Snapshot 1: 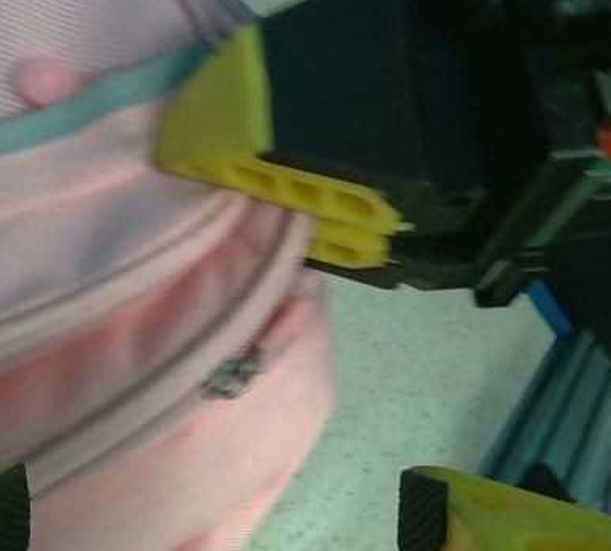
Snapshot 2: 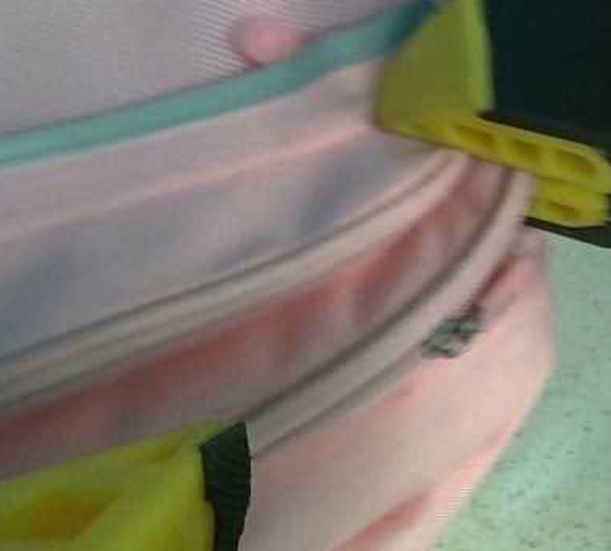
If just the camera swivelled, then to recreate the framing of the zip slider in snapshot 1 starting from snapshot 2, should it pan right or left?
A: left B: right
B
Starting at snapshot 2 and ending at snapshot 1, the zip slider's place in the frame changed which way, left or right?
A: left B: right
A
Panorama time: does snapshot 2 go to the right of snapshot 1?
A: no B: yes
A
